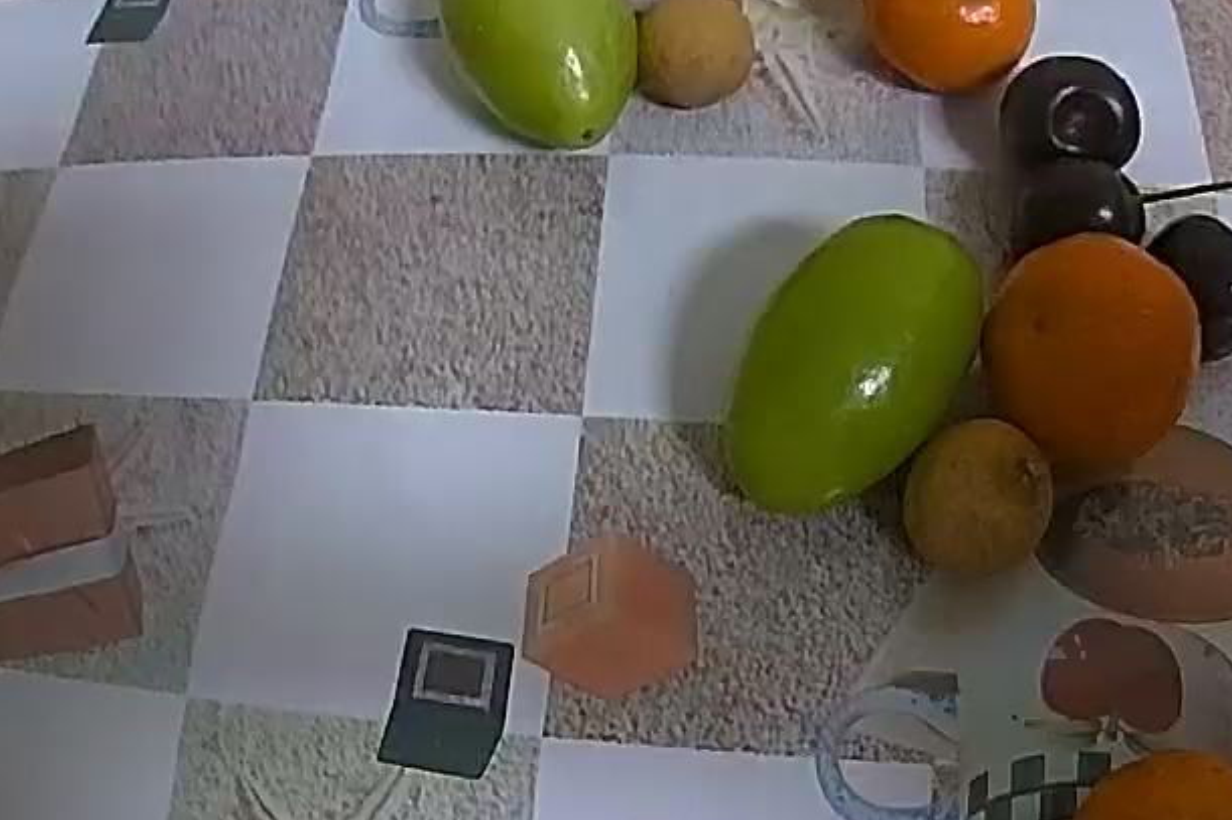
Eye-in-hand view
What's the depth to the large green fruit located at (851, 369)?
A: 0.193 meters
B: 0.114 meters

A

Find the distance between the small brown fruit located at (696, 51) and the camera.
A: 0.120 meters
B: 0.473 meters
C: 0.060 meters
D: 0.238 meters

D

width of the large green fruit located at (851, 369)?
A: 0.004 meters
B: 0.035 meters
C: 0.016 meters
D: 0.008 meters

B

